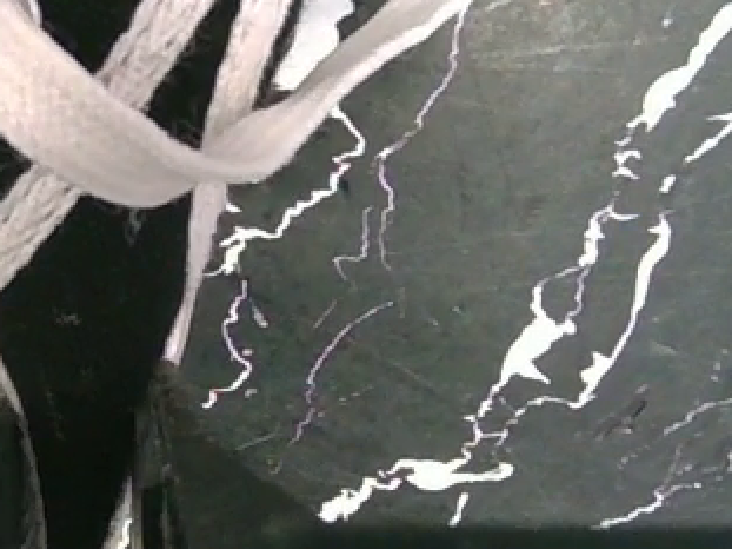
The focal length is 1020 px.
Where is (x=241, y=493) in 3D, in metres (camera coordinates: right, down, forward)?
(-0.011, 0.020, 0.092)

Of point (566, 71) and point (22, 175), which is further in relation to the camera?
point (566, 71)

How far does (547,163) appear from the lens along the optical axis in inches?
6.68

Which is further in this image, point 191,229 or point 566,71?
point 566,71

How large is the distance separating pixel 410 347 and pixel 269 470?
0.046 m

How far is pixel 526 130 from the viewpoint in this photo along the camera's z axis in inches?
6.53

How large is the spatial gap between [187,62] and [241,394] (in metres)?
0.109

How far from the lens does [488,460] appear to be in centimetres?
21.4

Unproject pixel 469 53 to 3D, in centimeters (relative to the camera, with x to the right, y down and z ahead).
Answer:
(1.4, -3.3, 15.7)

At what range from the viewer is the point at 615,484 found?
0.714 feet

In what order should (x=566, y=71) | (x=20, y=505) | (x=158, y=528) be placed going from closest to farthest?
(x=158, y=528), (x=20, y=505), (x=566, y=71)

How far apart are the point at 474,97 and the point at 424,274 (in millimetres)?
35

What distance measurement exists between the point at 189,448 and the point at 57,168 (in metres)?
0.032

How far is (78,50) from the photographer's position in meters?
0.101

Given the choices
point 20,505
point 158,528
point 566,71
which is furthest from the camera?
point 566,71

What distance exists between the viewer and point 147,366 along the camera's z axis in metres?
0.124

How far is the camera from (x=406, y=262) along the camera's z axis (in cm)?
18.2

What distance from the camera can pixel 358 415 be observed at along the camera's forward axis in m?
0.207

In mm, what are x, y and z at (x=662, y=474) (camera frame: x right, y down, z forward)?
(55, 39, 215)

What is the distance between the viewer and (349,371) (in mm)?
199

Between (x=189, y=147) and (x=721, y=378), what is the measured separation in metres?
0.124

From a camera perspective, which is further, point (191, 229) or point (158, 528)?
point (191, 229)

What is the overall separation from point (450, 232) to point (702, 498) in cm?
8.3
